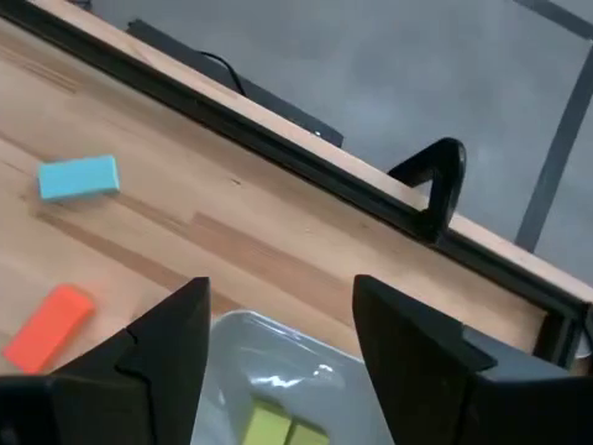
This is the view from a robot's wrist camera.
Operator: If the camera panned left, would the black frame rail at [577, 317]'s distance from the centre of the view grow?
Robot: yes
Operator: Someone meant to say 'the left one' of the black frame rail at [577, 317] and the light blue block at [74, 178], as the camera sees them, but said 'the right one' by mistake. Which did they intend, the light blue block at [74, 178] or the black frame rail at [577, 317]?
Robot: the light blue block
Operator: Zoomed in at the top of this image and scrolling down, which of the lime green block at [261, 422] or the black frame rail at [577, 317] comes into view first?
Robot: the black frame rail
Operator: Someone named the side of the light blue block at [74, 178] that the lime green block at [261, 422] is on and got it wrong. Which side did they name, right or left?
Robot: left
